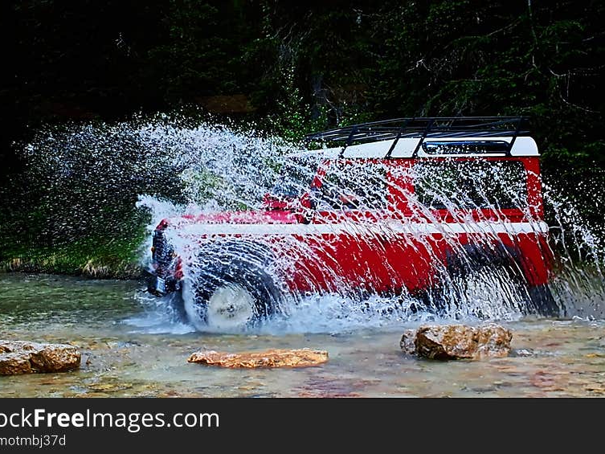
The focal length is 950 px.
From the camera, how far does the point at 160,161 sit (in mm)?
23730

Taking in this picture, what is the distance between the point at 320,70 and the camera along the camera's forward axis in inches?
1063

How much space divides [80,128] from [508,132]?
17.4 m

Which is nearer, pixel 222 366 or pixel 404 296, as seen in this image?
pixel 222 366

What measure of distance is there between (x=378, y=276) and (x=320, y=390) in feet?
11.9

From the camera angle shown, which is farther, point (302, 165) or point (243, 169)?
point (243, 169)

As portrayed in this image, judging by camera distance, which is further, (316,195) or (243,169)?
(243,169)

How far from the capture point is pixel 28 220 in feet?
77.7

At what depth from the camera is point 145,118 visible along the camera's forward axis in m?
29.3

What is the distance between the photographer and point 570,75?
60.2 feet

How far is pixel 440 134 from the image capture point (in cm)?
1166

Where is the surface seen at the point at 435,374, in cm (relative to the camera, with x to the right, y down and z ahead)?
(112, 125, 800)

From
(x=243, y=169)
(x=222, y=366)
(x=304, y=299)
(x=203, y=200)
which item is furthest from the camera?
(x=203, y=200)

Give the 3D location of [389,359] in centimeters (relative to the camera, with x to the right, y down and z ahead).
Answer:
(80, 122, 877)

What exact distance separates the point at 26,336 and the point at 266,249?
292cm

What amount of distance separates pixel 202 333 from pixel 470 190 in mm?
3845

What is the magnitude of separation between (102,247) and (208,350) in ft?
39.3

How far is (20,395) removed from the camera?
7371 mm

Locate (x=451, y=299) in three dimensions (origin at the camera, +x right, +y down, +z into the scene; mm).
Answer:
(1750, 851, 11161)

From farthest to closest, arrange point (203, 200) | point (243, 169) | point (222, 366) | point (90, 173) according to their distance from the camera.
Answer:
point (90, 173)
point (203, 200)
point (243, 169)
point (222, 366)

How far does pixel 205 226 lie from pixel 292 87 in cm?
1742

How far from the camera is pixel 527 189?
11630 mm

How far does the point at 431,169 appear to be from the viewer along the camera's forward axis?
38.0 feet
